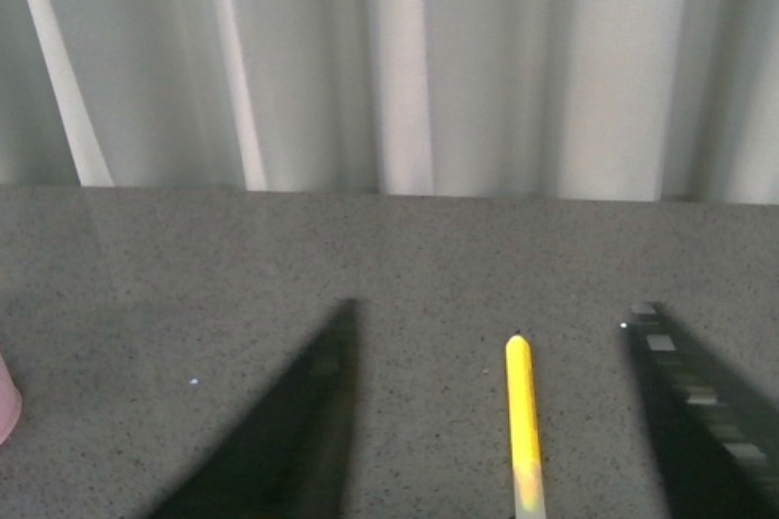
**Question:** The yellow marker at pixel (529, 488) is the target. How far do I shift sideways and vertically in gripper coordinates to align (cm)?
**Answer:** You'd move 4.3 centimetres to the right and 25.9 centimetres down.

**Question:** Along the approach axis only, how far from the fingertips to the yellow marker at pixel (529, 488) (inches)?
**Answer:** 6.2 inches or so.

